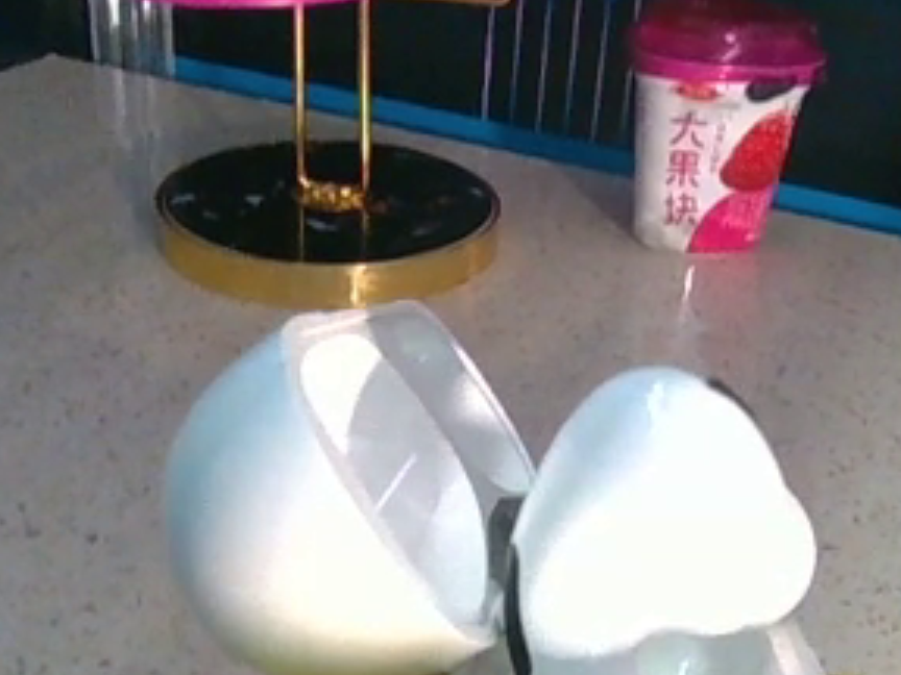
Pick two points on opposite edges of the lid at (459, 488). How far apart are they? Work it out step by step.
Actual span ≈ 3.3 cm
Edge pixels: (170, 523), (770, 452)
Span in pixels = √((770 − 170)² + (523 − 452)²) = 604 px
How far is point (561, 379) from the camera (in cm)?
47.4
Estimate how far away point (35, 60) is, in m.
0.762
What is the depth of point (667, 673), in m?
0.063
